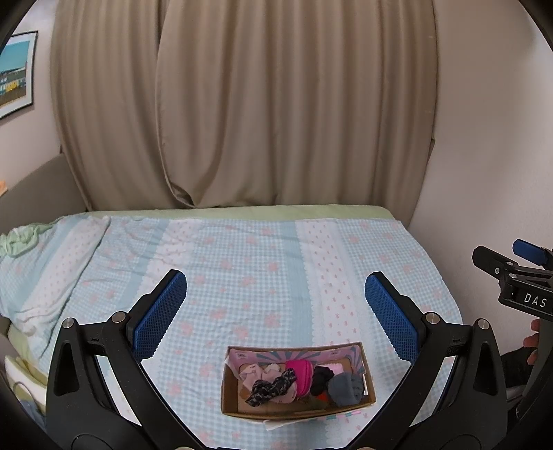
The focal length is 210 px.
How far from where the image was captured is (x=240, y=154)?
922 millimetres

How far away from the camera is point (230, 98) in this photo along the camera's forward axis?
31.70 inches

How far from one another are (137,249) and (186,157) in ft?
1.500

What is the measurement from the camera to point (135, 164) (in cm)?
90.9

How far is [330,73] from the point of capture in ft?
2.495

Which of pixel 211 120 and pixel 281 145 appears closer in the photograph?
pixel 211 120

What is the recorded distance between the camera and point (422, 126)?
0.773m

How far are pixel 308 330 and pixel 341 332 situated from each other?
0.294ft

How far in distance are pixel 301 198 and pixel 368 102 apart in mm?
580

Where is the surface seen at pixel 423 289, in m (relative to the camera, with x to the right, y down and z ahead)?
(0.503, 0.263, 0.571)

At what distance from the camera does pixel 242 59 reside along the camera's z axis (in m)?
0.721

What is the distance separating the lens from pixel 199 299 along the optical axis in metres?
0.566

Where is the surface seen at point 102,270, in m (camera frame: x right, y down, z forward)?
(-0.678, 0.226, 0.597)

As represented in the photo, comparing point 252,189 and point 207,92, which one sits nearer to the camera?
point 207,92

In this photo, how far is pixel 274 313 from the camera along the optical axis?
546 millimetres

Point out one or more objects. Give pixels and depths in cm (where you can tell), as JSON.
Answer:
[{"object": "green cloth", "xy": [17, 239]}, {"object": "bed", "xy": [276, 252], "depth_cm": 74.8}, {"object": "grey rolled sock", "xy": [345, 389], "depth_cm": 31.5}, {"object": "black patterned scrunchie", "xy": [271, 386], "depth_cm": 32.7}, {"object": "cardboard box", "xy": [228, 394]}]

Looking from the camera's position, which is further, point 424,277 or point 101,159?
point 101,159

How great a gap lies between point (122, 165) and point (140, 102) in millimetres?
348
